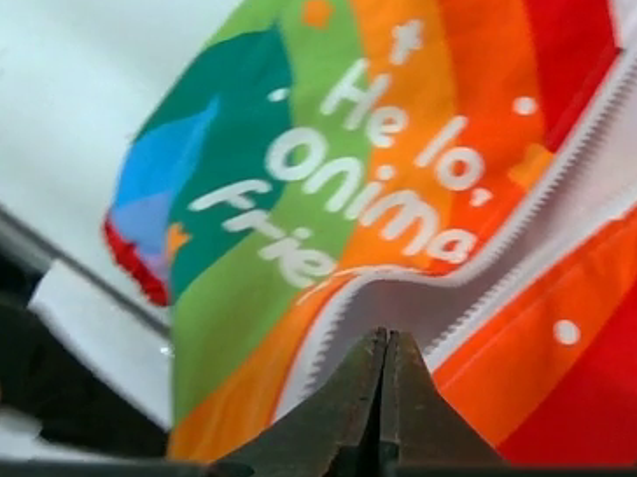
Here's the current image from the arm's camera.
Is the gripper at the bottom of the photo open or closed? The gripper appears to be closed.
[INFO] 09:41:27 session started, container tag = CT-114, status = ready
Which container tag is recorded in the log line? CT-114
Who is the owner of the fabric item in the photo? The photo cannot show that.
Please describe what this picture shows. The picture shows a brightly coloured, rainbow-striped fabric item with white lettering and a white zip, with a dark gripper in front of it and a pale surface behind.
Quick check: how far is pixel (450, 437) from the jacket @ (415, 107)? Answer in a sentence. In the real scene, pixel (450, 437) and the jacket @ (415, 107) are separated by 0.232 m, point to point.
